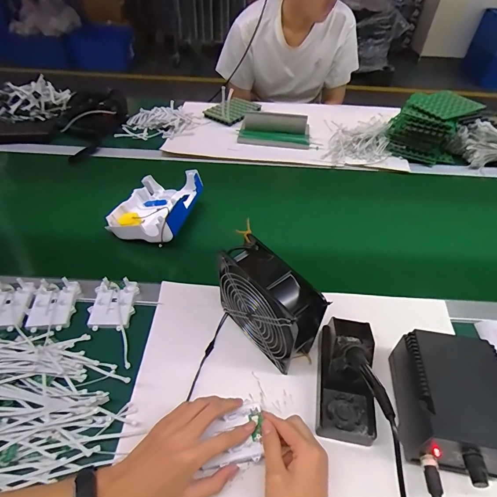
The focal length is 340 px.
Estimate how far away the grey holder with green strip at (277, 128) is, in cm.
95.2
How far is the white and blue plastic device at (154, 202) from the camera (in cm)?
70.4
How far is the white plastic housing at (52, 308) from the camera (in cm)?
54.3
